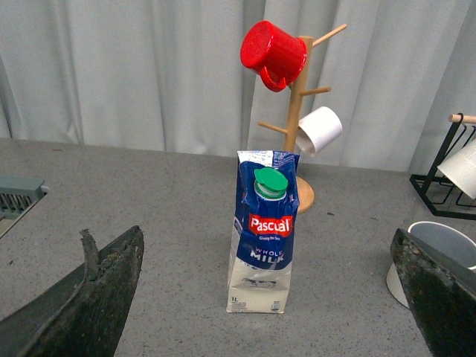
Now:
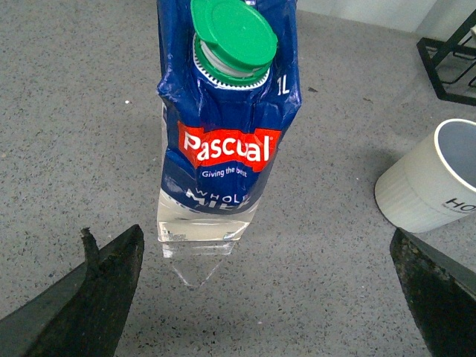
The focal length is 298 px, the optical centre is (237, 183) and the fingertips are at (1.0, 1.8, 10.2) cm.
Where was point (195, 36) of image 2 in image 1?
[255, 181]
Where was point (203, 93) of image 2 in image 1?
[259, 202]
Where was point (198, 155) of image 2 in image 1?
[257, 228]
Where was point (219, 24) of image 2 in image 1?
[265, 177]
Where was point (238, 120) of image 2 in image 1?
[274, 213]
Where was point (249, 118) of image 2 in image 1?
[278, 212]
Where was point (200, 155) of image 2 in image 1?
[258, 228]
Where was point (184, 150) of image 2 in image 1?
[251, 227]
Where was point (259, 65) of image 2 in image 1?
[281, 190]
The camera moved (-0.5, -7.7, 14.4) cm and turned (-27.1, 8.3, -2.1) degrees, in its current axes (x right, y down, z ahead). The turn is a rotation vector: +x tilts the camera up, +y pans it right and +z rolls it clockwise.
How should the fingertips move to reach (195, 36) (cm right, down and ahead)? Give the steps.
Match in image 1: (255, 181)
Lens distortion: small, but the parallax is too slight for a reliable depth
Depth ≈ 10.5 cm
Right of the camera = (x - centre x) × depth / focal length = (195 - 237) × 10.5 / 298 = -1.5 cm
Down from the camera = (y - centre y) × depth / focal length = (36 - 183) × 10.5 / 298 = -5.2 cm
Offset = (right, down, depth) - fingertips = (-1.5, -5.2, 10.5) - (1.0, 1.8, 10.2) = (-2.5, -7.0, 0.3) cm
Between the fingers? no
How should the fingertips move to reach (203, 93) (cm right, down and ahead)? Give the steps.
Match in image 1: (259, 202)
Lens distortion: small
Without the rotation = (259, 202) rotated by (27.1, -8.3, 2.1) degrees = (217, 54)
Parallax in y = 54 - 93 = -39 px
Pixels from centre = 54 - 183 = -129 px
Depth = (focal length × move down - pixels from centre × move ahead) / parallax = (298 × (-7.7) - (-129) × 14.4) / (-39) = (-2294.6 - (-1857.6)) / (-39) = -437 / (-39) = 11.2 cm
Right of the camera = (x - centre x) × depth / focal length = (203 - 237) × 11.2 / 298 = -1.3 cm
Down from the camera = (y - centre y) × depth / focal length = (93 - 183) × 11.2 / 298 = -3.4 cm
Offset = (right, down, depth) - fingertips = (-1.3, -3.4, 11.2) - (1.0, 1.8, 10.2) = (-2.3, -5.2, 1.0) cm
Between the fingers? no
